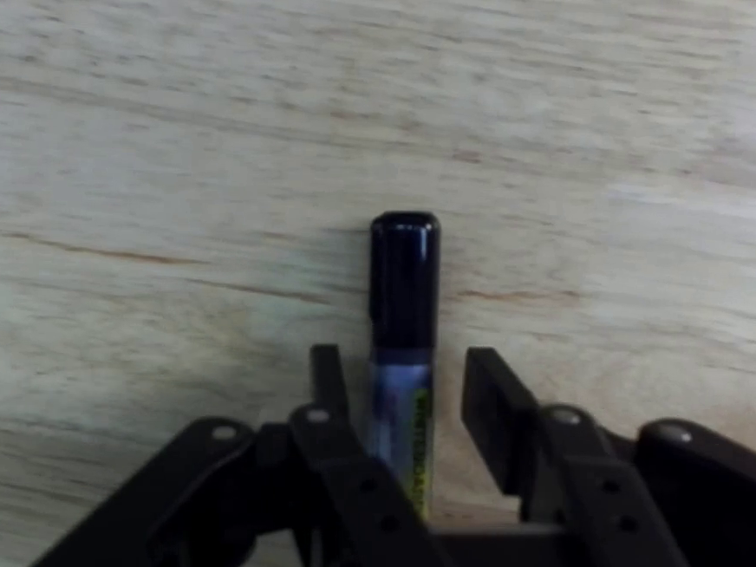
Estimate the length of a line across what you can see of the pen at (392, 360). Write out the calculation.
Physical size ≈ 1.6 cm
Opposite edges: (370, 360), (434, 362)
Size in the image = sqrt((434 - 370)^2 + (362 - 360)^2) = 64 px
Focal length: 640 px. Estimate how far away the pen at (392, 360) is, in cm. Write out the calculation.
Distance from the camera = focal length * physical size / size in the image = 640 * 1.6 / 64 = 16.0 cm
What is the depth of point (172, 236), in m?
0.18
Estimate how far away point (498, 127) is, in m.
0.17
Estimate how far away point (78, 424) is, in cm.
18.1
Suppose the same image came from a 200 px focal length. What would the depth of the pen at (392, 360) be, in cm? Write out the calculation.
Distance from the camera = focal length * physical size / size in the image = 200 * 1.6 / 64 = 5.0 cm
